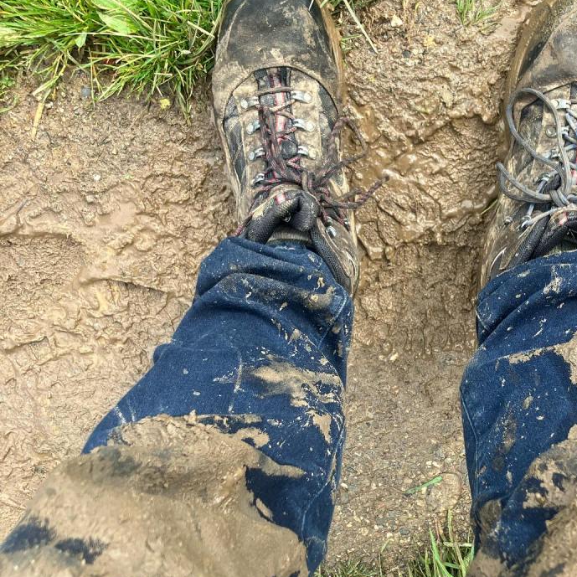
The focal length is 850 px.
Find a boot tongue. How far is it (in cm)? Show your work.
Location: (284, 214)
Opposite edges: (245, 234), (315, 198)
Apparent size = sqrt((315 - 245)^2 + (234 - 198)^2) = 79 px
Real size ≈ 5.9 cm
Distance = focal length * real size / apparent size = 850 * 5.9 / 79 = 63.5 cm
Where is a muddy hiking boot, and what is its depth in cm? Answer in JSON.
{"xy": [287, 116], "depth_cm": 71.4}
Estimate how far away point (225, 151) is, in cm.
69.9
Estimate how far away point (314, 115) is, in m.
0.71
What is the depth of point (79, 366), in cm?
76.1
